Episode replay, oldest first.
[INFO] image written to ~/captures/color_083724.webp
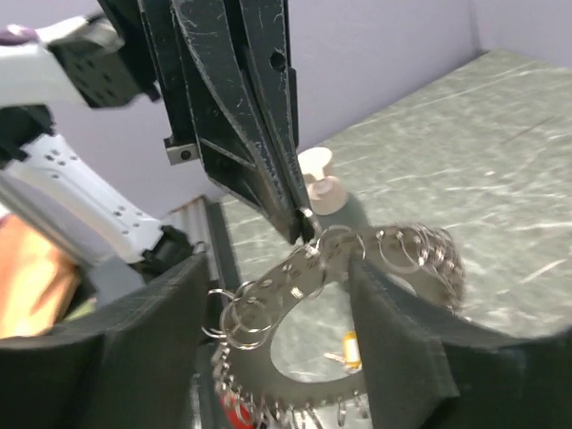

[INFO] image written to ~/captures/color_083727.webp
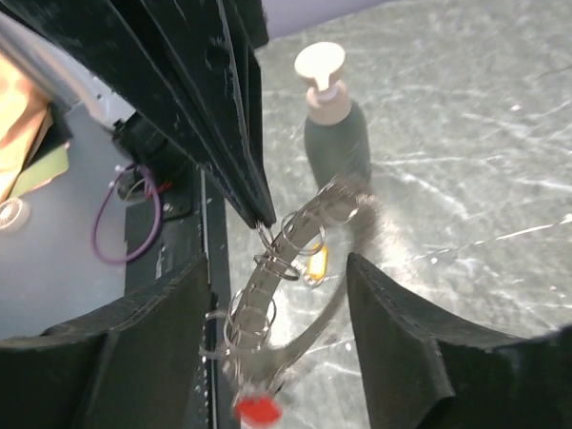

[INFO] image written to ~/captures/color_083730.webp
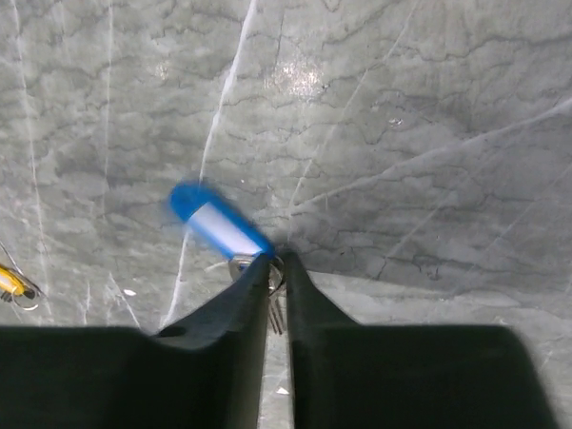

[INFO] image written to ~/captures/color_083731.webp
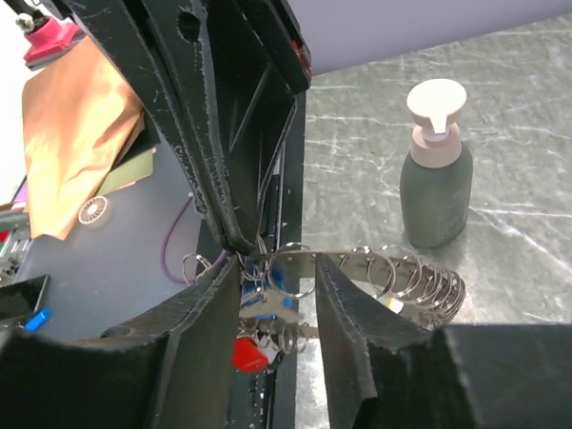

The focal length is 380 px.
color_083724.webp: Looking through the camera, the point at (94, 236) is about 0.83 m away.
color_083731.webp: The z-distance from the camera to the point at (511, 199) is 0.46 m.
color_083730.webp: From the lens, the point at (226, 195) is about 0.14 m away.
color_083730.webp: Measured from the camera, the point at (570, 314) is 0.13 m away.
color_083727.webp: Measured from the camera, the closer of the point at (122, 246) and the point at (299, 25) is the point at (122, 246).
